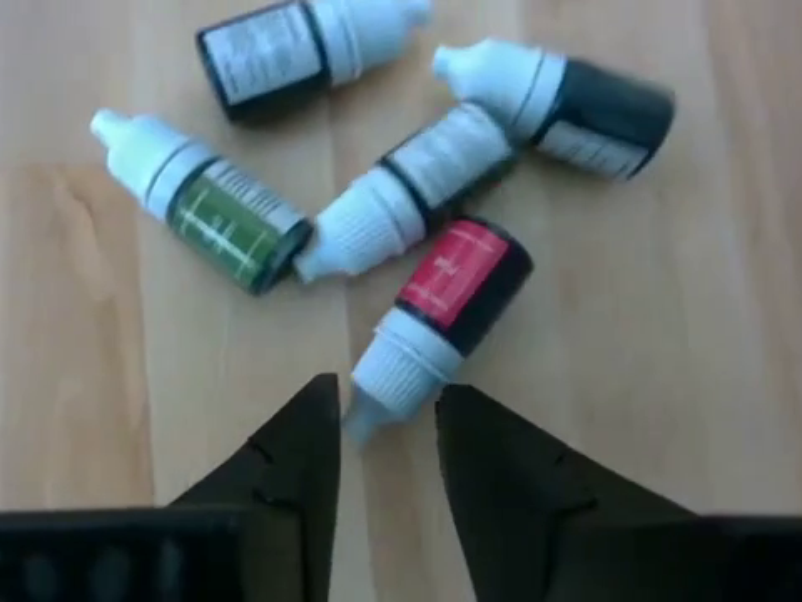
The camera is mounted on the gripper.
[request] If the dark white-capped vial @ (577, 109) slides right in the image, does the sideways gap between it and the green vial @ (224, 211) get smaller?
[reply] no
[request] Suppose the robot spins its wrist half a turn around the camera's viewing axis. Would the dark white-capped vial @ (577, 109) then appear left or right of the white cap @ (368, 226)?
[reply] left
[request] In a swap of the white cap @ (368, 226) and the green vial @ (224, 211), is the green vial @ (224, 211)'s trip across the image toward the right or left?
[reply] right
[request] If the robot must leave behind whichever item appears nearer the bottom of the photo, which of the dark white-capped vial @ (577, 109) or the green vial @ (224, 211) does it take?
[reply] the dark white-capped vial
